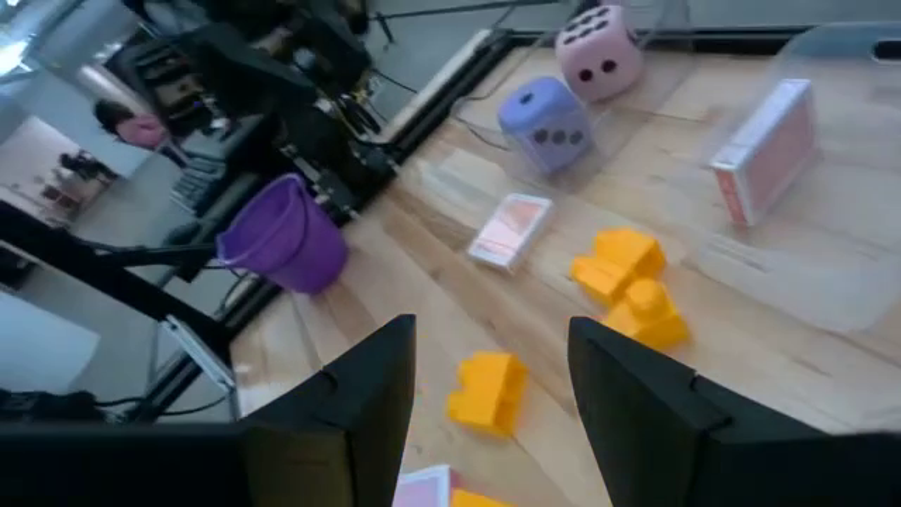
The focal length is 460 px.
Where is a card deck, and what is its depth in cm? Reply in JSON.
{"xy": [767, 134], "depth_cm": 32.8}
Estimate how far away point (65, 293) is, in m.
4.58
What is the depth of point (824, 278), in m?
0.32
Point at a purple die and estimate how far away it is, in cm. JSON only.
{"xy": [545, 116], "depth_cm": 49.2}
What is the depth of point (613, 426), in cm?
8.3
